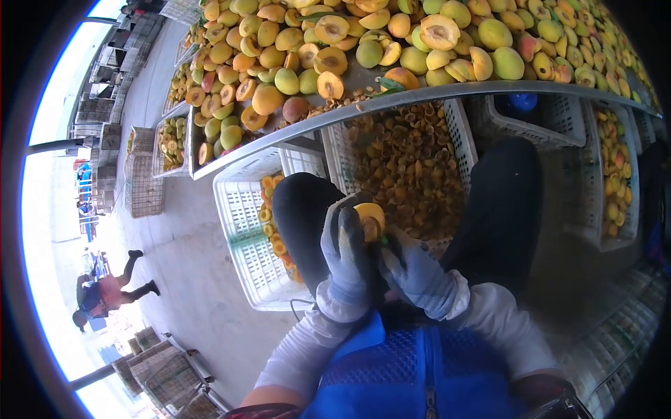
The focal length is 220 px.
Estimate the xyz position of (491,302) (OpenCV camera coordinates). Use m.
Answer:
(0.202, 0.127, 0.238)

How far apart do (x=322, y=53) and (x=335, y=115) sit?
0.493 ft

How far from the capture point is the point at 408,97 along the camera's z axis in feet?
0.981

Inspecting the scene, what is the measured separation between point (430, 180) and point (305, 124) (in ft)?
1.373

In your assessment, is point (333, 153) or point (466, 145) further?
point (333, 153)

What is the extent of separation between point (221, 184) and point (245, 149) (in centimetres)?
41.9

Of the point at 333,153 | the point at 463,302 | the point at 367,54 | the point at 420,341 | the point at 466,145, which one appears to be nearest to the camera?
the point at 420,341

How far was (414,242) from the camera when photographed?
256 millimetres

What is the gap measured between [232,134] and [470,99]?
754 mm

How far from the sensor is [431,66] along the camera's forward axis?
0.284m

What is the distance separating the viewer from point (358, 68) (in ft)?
1.194

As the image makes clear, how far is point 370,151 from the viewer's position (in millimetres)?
679

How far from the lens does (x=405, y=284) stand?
238 mm

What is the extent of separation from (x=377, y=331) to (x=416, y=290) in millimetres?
77

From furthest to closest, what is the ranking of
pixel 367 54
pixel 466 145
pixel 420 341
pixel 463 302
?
pixel 466 145, pixel 367 54, pixel 463 302, pixel 420 341

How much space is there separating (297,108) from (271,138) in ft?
0.264

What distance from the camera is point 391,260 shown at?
0.244 meters

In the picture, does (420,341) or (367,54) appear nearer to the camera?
(420,341)

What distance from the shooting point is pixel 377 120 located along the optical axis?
2.124 feet

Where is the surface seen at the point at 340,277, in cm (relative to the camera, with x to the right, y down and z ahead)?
(-1.2, 7.9, 25.5)

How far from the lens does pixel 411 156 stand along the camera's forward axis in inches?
24.78

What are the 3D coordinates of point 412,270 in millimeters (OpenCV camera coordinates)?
(73, 68, 239)
